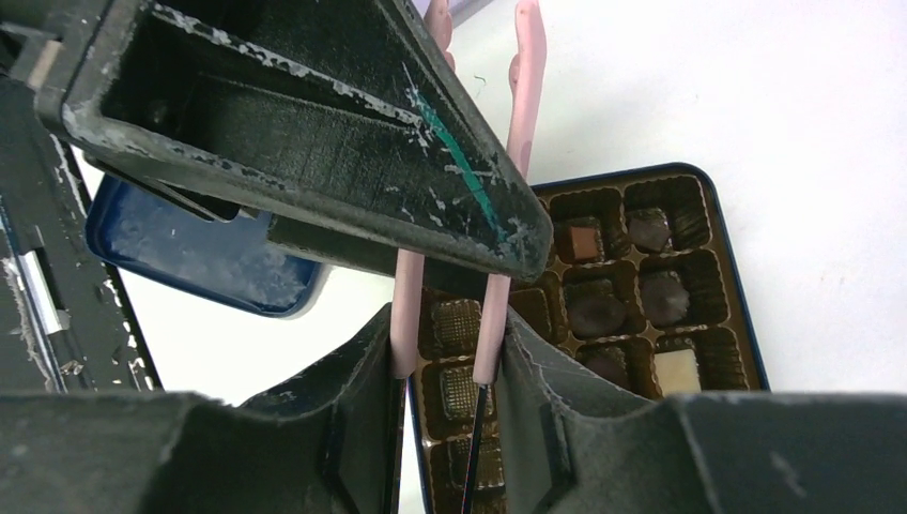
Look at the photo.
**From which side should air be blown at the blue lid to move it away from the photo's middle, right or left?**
right

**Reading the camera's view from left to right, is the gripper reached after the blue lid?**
yes

